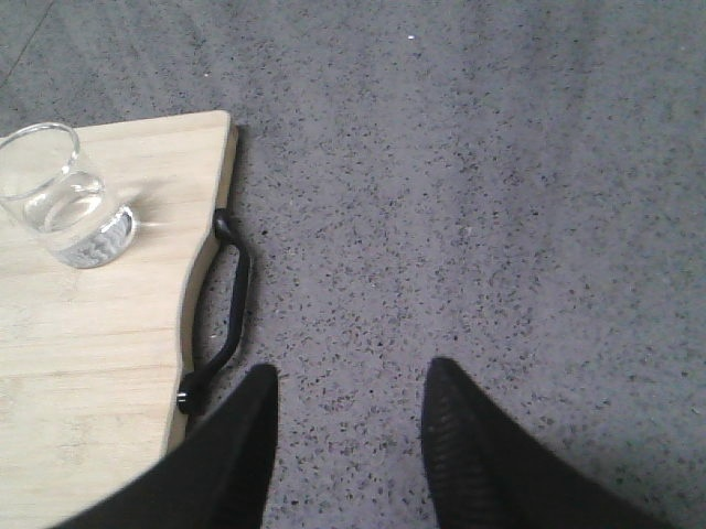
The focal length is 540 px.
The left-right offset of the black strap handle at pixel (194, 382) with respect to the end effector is seven centimetres left.
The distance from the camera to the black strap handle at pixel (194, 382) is twenty-three centimetres.
